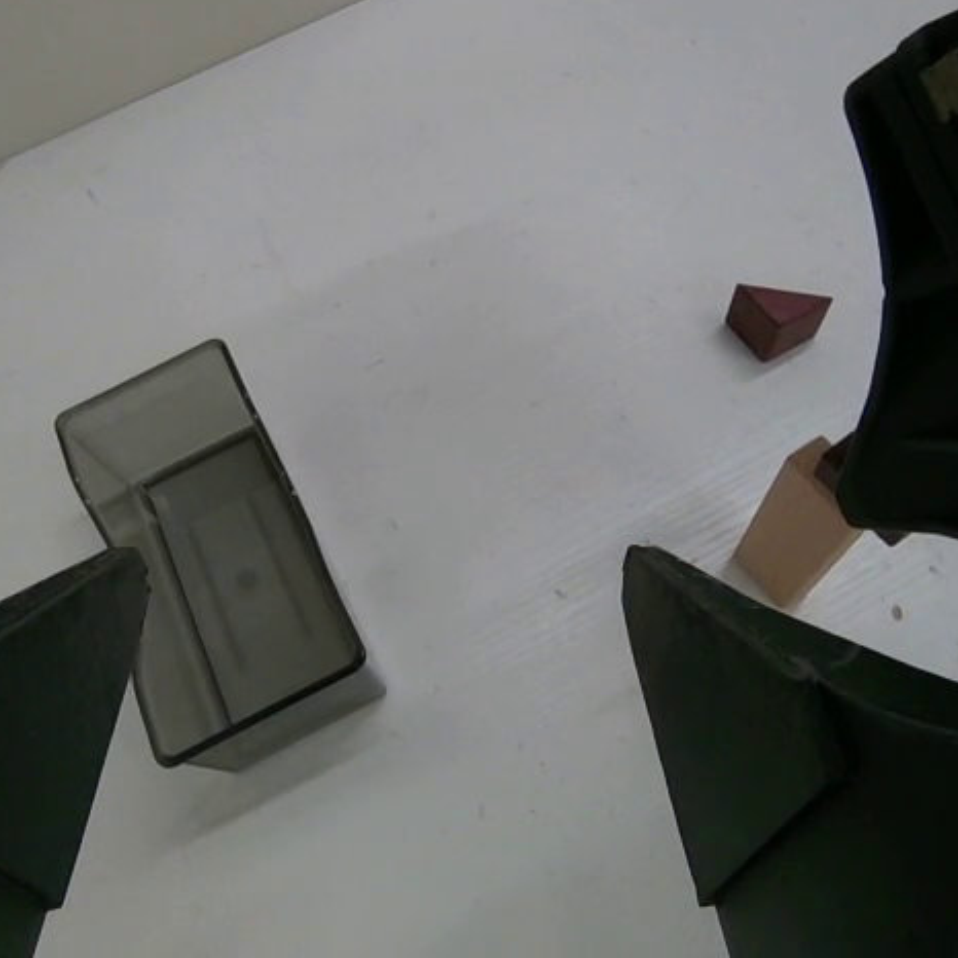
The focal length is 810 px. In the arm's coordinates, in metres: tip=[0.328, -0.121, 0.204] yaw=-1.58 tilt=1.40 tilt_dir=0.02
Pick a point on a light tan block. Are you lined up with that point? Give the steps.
Light tan block: at (798, 535)
Going straight down, the gripper lands at: (473, 752)
Gap right in the picture ≈ 0.120 m
Gap up in the picture ≈ 0.056 m
Picture right, in the arm's axes = (cos(yaw), sin(yaw)) = (cos(-1.58), sin(-1.58)) = (-0.009, -1.000)
Picture up, in the arm's axes = (-sin(yaw), cos(yaw)) = (1.000, -0.009)
Move = gap right × picture right + gap up × picture up = 0.120 × (-0.009, -1.000) + 0.056 × (1.000, -0.009) = (0.055, -0.121) m
Target = tip + move = (0.328, -0.121) + (0.055, -0.121) = (0.383, -0.242) m
Distance to move = √(0.055² + (-0.121)²) = 0.133 m
Lined up (within 0.02 m)? 0.133 ≥ 0.02, so no
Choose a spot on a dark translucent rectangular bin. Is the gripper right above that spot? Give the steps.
Dark translucent rectangular bin: at (253, 654)
Going straight down, the gripper lands at: (473, 752)
Gap right in the picture ≈ -0.092 m
Gap up in the picture ≈ 0.043 m
Picture right, in the arm's axes = (cos(yaw), sin(yaw)) = (cos(-1.58), sin(-1.58)) = (-0.009, -1.000)
Picture up, in the arm's axes = (-sin(yaw), cos(yaw)) = (1.000, -0.009)
Move = gap right × picture right + gap up × picture up = -0.092 × (-0.009, -1.000) + 0.043 × (1.000, -0.009) = (0.044, 0.092) m
Target = tip + move = (0.328, -0.121) + (0.044, 0.092) = (0.372, -0.029) m
Distance to move = √(0.044² + 0.092²) = 0.102 m
Lined up (within 0.02 m)? 0.102 ≥ 0.02, so no
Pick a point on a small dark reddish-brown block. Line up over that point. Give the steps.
Small dark reddish-brown block: at (769, 319)
Going straight down, the gripper lands at: (473, 752)
Gap right in the picture ≈ 0.140 m
Gap up in the picture ≈ 0.170 m
Picture right, in the arm's axes = (cos(yaw), sin(yaw)) = (cos(-1.58), sin(-1.58)) = (-0.009, -1.000)
Picture up, in the arm's axes = (-sin(yaw), cos(yaw)) = (1.000, -0.009)
Move = gap right × picture right + gap up × picture up = 0.140 × (-0.009, -1.000) + 0.170 × (1.000, -0.009) = (0.169, -0.142) m
Target = tip + move = (0.328, -0.121) + (0.169, -0.142) = (0.497, -0.263) m
Distance to move = √(0.169² + (-0.142)²) = 0.221 m
Lined up to begin with (within 0.02 m)? 0.221 ≥ 0.02, so no
